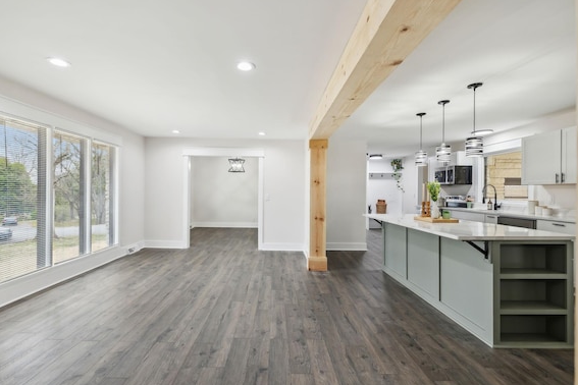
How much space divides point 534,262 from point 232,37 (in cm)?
322

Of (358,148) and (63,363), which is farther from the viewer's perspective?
(358,148)

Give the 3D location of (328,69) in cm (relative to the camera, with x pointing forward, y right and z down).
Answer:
(258, 37, -115)

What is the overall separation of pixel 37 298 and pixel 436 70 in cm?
495

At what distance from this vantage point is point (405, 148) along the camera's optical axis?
7.24 metres

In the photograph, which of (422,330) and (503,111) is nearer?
(422,330)

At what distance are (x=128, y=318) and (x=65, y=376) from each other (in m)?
0.85

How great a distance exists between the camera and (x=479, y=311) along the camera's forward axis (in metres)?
2.52

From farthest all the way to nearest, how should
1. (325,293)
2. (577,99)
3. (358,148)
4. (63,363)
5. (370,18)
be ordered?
(358,148) > (325,293) > (63,363) > (370,18) > (577,99)

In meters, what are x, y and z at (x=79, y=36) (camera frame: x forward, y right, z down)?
(1.99, -1.60, -1.19)

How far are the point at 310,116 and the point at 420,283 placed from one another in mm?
2714

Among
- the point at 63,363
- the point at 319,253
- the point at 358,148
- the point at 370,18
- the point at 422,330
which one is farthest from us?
the point at 358,148

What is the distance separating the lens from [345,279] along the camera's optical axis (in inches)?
160

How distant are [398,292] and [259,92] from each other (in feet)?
9.91

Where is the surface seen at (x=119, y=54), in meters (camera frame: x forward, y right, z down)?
(2.26, -1.46, -1.19)

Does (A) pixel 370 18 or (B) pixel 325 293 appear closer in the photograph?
(A) pixel 370 18

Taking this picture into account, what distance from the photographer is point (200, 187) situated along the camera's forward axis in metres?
9.49

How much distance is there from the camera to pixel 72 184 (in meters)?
3.88

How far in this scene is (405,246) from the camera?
12.6 ft

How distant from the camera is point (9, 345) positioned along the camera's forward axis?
2117 millimetres

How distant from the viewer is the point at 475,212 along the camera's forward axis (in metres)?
5.27

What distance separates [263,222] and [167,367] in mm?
4000

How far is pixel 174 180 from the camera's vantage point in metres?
5.84
